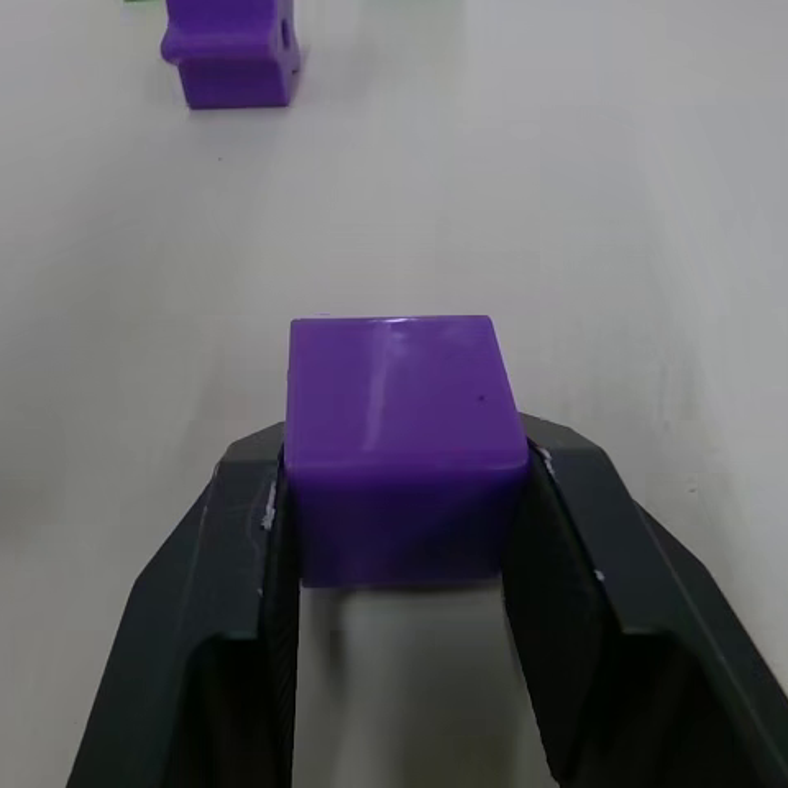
is the purple block over 1 centimetre wide
A: Yes
B: No
A
